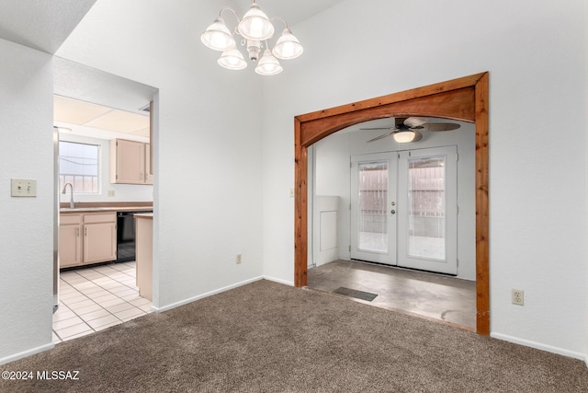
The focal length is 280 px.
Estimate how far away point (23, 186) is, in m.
1.982
